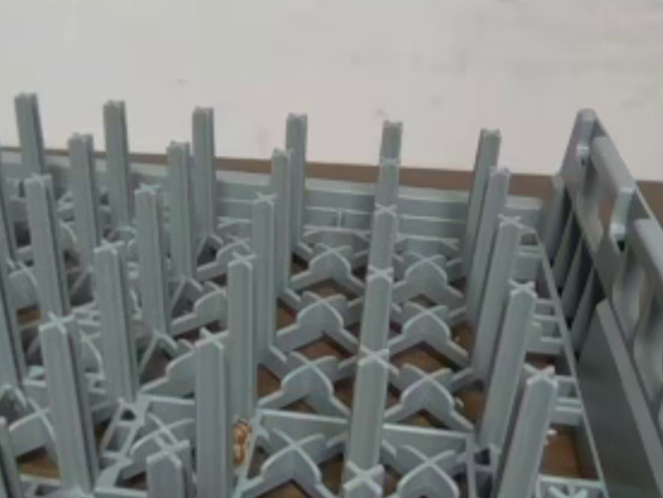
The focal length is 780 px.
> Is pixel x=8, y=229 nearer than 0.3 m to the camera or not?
No
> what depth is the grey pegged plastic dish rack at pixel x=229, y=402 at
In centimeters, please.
The depth is 26.2 cm.
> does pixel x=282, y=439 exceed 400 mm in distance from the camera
No
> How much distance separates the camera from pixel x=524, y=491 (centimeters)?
It's 26.3 cm away.
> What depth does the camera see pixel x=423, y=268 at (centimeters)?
Approximately 43.9 cm.
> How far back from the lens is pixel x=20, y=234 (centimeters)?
46.5 cm.
